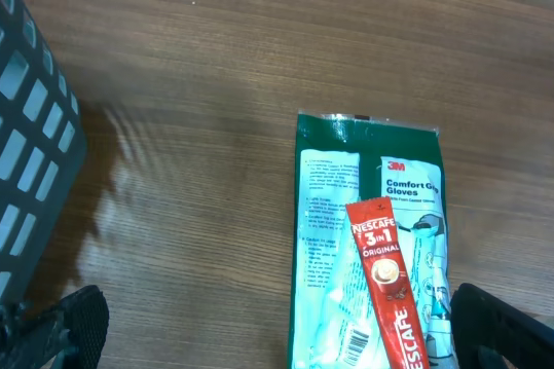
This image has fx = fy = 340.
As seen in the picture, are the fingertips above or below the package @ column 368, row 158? below
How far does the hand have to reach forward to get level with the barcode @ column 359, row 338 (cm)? approximately 8.3 cm
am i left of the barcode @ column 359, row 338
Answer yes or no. yes
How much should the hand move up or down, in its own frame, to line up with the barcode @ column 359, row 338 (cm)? down by 11.7 cm
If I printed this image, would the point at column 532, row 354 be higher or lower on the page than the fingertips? lower
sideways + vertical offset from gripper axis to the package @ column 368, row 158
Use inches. right by 3.0 in, down by 1.4 in
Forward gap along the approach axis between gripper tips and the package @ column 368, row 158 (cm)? approximately 20.3 cm
